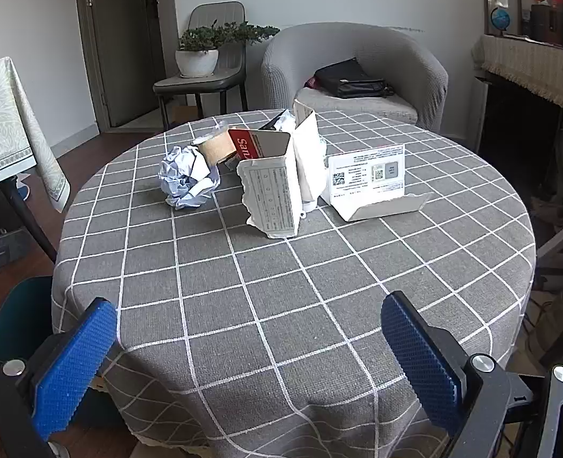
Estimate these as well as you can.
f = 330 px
Pixel (429, 115) is at a depth of 107.4 centimeters.
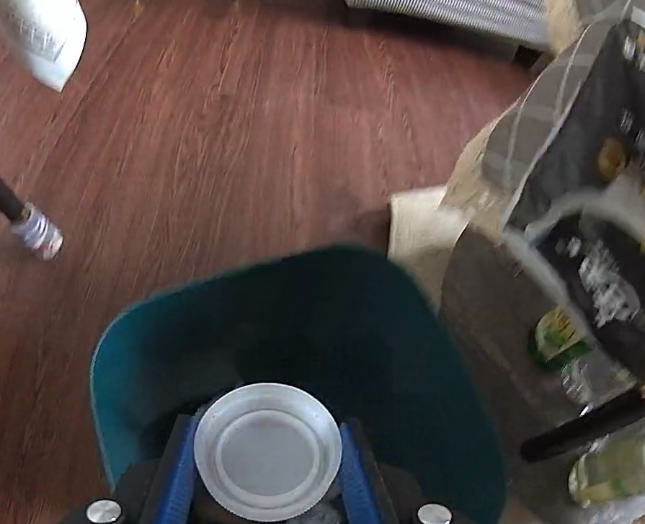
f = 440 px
Pixel (479, 106) is at a depth of 97.3 centimeters.
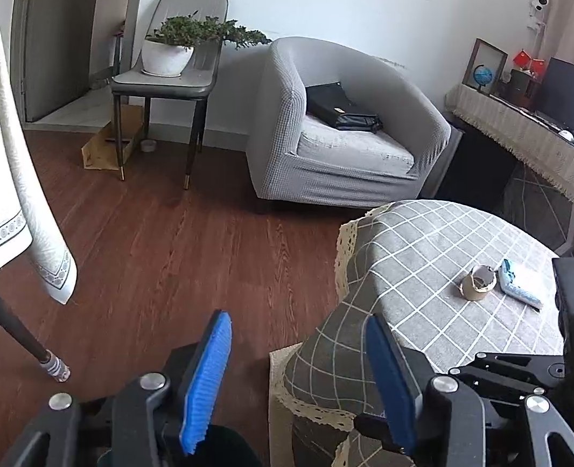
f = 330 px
Pixel (202, 277) is at a depth of 97.0 centimeters.
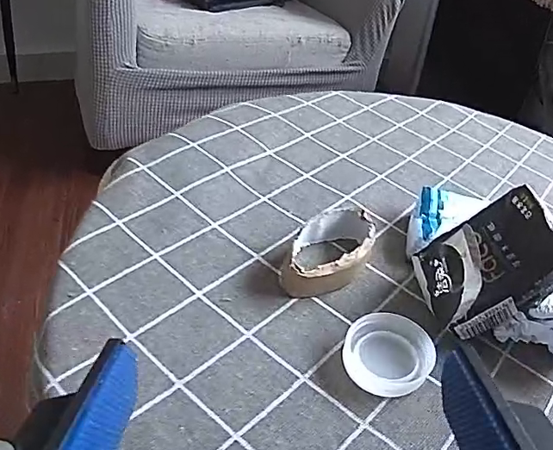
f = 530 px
Pixel (207, 165) is at a depth of 32.5 centimeters.
